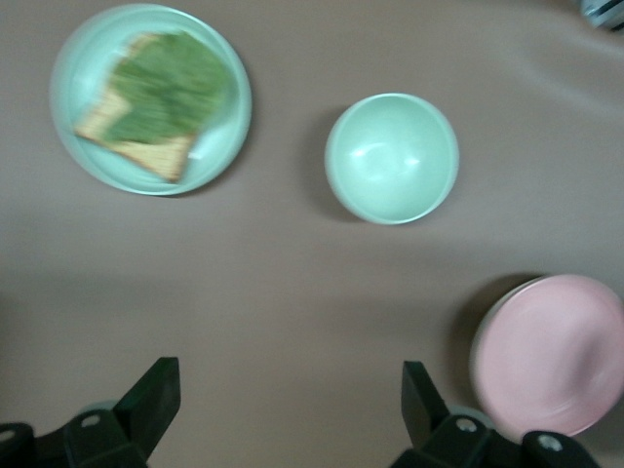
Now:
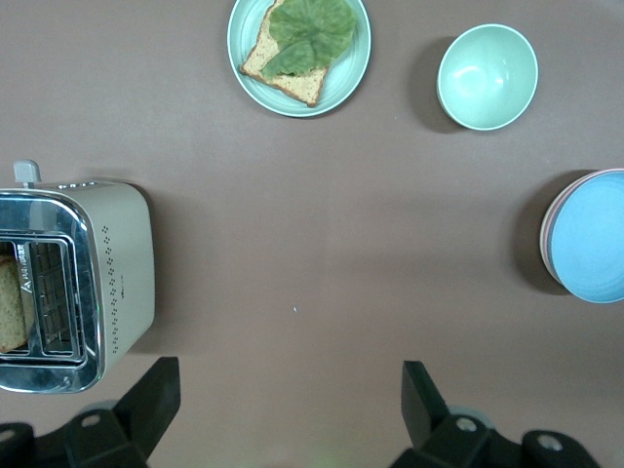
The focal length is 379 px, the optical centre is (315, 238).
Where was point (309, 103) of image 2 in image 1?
[169, 179]
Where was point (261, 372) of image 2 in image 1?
out of view
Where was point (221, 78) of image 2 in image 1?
[53, 141]
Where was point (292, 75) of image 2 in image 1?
[140, 142]
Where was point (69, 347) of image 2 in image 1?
out of view
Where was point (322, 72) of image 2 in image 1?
[186, 140]
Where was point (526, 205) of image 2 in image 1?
[455, 316]
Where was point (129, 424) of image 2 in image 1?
on the gripper
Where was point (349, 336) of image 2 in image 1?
out of view
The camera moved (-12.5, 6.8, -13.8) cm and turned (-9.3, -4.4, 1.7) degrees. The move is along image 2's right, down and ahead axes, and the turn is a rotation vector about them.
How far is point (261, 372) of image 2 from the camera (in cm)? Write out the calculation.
Same point in image 1: out of view, so can't triangulate
Depth by eye ~ 64.7 cm
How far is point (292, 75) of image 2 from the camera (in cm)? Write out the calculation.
Same point in image 1: (140, 142)
Lens distortion: small
Without the rotation = (140, 142) rotated by (9.3, 4.4, -1.7) degrees = (162, 83)
Disparity in x = 162 - 292 = -130 px
Pixels from centre = 162 - 315 = -153 px
Depth = (focal length * move right - pixels from centre * move ahead) / disparity = (379 * (-12.5) - (-153) * (-13.8)) / (-130) = (-4737.5 - 2111.4) / (-130) = -6848.9 / (-130) = 52.7 cm
